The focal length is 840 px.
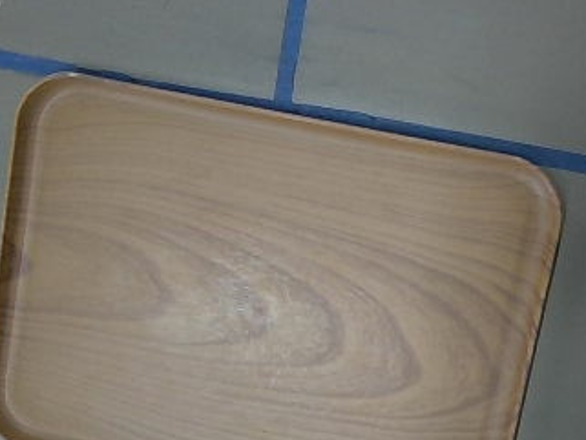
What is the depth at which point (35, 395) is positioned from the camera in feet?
1.700

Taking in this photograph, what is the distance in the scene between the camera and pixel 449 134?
46.1 centimetres

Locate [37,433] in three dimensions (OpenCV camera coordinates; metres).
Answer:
(-0.154, 0.129, 0.520)

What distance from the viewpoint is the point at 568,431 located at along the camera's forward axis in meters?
0.461

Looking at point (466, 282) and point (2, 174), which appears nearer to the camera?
point (466, 282)

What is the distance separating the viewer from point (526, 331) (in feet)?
1.504

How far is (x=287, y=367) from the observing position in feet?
1.599

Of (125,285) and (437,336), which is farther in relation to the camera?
(125,285)

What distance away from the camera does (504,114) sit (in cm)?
45.4

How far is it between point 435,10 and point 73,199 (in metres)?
0.231

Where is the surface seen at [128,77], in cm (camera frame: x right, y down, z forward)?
(-9.2, -8.0, 49.4)

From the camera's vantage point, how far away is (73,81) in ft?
1.632

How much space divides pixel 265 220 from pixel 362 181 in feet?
0.195

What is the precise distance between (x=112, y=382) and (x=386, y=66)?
24.3cm

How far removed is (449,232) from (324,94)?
104 mm

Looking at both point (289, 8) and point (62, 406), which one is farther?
point (62, 406)

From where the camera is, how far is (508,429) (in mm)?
464

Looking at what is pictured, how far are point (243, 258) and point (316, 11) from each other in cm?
14.3

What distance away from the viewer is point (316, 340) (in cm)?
48.3

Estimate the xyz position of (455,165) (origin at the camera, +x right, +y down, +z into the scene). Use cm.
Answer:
(8.9, -3.0, 46.0)

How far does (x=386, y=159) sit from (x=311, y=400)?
0.477 ft
